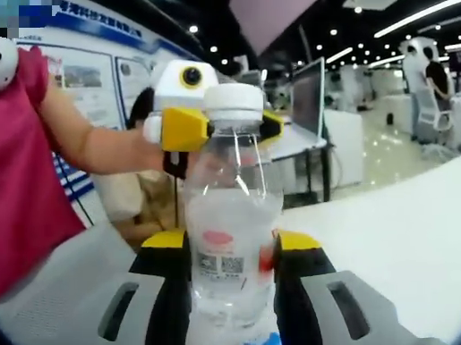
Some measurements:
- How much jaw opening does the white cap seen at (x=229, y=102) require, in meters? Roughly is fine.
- Probably around 0.02 m.
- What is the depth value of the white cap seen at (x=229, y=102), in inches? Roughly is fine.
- 4 in or so.
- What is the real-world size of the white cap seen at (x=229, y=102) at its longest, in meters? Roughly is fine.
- Around 0.03 m, longest side.
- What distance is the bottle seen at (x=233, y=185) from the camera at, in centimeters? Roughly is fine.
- Somewhere near 8 cm.
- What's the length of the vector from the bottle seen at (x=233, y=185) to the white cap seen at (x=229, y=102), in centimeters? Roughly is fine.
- Somewhere around 4 cm.
